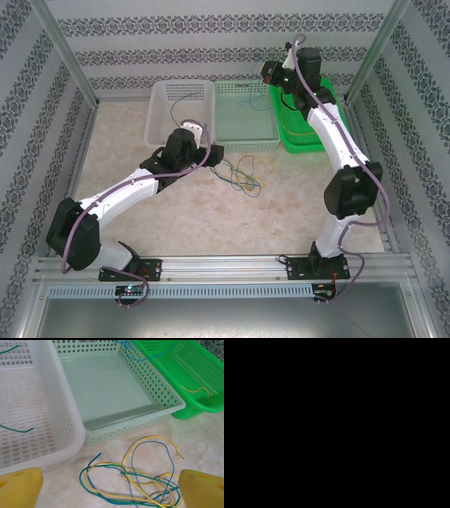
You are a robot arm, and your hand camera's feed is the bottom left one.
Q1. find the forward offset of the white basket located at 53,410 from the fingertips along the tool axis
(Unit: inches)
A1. 8.5

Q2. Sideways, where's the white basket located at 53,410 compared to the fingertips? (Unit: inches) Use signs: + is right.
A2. -5.0

